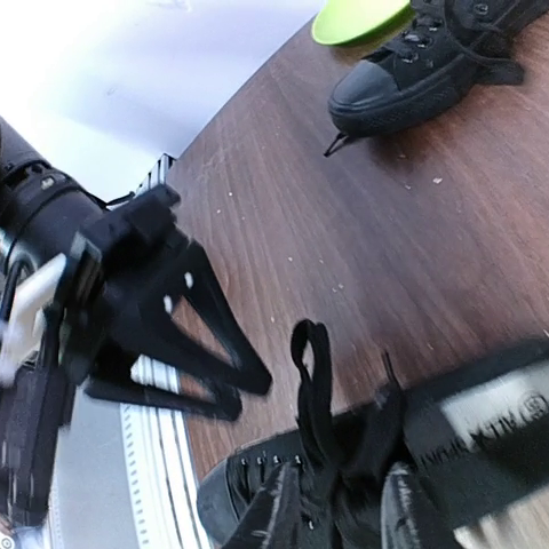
- L/R of the shoe seen at column 492, row 429 w.r.t. gripper: right
- jaw tip to the lime-green plate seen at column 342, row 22 distance (inches): 17
